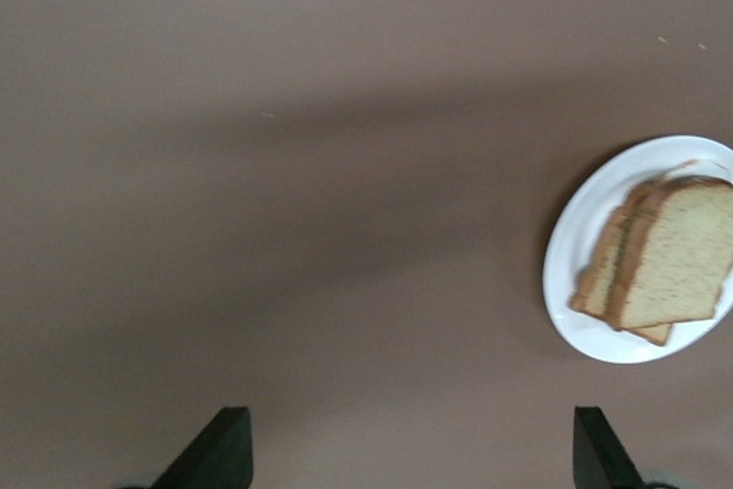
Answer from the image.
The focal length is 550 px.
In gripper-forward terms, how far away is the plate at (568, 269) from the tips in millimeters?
About 316 mm.

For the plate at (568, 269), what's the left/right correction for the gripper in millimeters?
Right: 116 mm.

